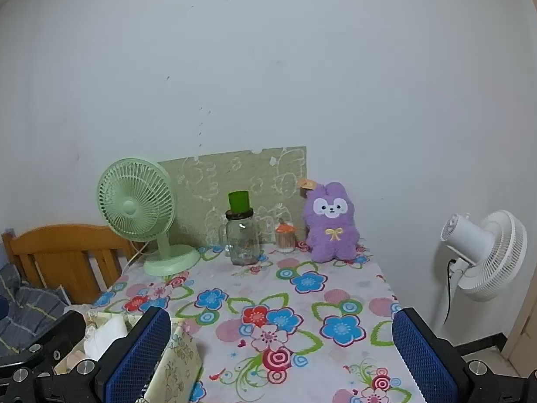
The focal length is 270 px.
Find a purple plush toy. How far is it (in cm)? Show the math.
Pixel: (327, 212)
Opposite edges: (307, 225), (353, 219)
Size in the image = √((353 − 307)² + (225 − 219)²) = 46 px
Actual size ≈ 12.2 cm
Distance from the camera = focal length × actual size ÷ size in the image = 270 × 12.2 ÷ 46 = 71.6 cm
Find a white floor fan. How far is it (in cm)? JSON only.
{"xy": [490, 250], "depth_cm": 60.0}
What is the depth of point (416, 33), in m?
0.57
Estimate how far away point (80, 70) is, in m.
0.62
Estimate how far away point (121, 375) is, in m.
0.07
